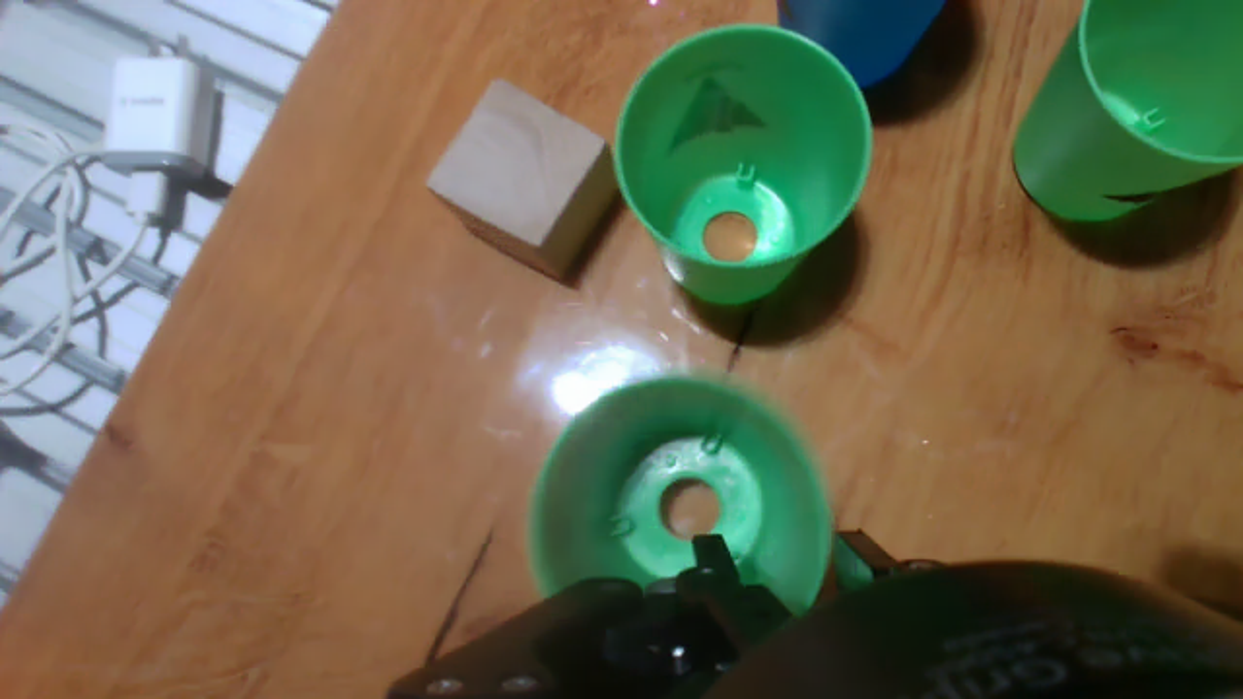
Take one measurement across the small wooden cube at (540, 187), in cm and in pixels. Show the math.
Real size: about 6.2 cm
Endpoints: (457, 137), (597, 221)
Apparent size = sqrt((597 - 457)^2 + (221 - 137)^2) = 163 px
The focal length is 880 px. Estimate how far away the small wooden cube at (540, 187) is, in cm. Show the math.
Distance from the camera = focal length * real size / apparent size = 880 * 6.2 / 163 = 33.5 cm
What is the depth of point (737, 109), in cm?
31.1
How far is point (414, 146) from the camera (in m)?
0.37
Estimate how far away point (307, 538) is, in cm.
35.0
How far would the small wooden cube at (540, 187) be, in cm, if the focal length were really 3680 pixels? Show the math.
Distance from the camera = focal length * real size / apparent size = 3680 * 6.2 / 163 = 140.0 cm
